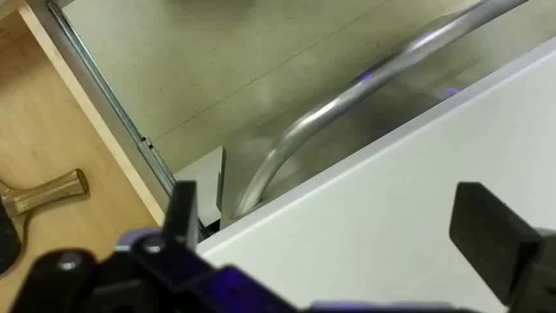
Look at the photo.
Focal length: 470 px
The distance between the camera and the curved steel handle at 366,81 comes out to 20.7 inches.
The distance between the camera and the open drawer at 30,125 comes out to 21.3 inches.
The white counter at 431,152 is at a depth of 17.5 inches.
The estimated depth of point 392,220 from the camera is 17.6 inches.
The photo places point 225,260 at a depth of 17.1 inches.
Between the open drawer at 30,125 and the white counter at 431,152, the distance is 17.6 inches.
